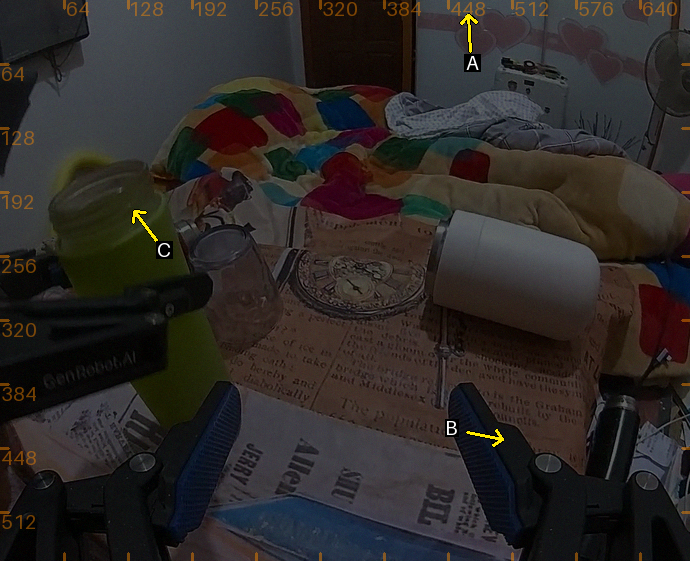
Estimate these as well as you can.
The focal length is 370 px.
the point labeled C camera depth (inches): 5.2
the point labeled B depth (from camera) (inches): 3.2
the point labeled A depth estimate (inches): 59.8
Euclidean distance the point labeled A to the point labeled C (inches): 82.9
